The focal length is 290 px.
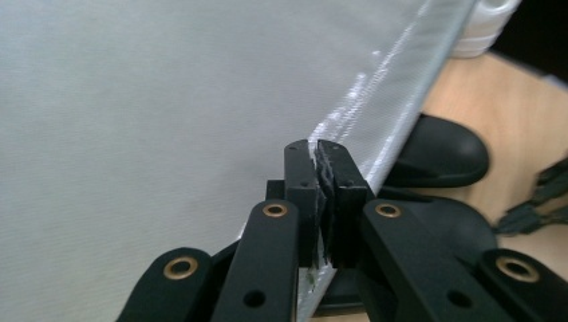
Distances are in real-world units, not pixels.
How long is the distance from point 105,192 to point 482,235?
0.32 meters

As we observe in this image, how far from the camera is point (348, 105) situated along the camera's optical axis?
145 mm

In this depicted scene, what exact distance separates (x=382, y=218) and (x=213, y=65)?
117mm

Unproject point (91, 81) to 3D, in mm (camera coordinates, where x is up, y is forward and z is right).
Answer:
(39, 141, -93)

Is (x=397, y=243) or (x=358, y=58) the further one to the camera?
(x=358, y=58)

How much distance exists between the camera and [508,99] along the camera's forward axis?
0.42 m

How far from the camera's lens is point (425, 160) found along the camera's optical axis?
0.968 feet

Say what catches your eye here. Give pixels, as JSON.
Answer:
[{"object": "mesh shelf", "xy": [166, 101]}]

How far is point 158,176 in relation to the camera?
0.438ft

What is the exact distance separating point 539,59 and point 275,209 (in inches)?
31.73

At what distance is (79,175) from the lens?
129 millimetres

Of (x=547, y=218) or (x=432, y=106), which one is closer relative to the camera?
(x=547, y=218)

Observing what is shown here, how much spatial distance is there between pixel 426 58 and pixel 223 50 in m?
0.11

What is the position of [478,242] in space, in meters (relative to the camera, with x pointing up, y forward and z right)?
(-0.080, 0.280, 0.191)

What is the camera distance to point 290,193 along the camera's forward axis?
8.1 centimetres

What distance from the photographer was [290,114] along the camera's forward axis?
0.15 meters

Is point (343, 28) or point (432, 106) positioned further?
point (432, 106)

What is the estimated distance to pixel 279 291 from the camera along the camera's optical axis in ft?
0.17
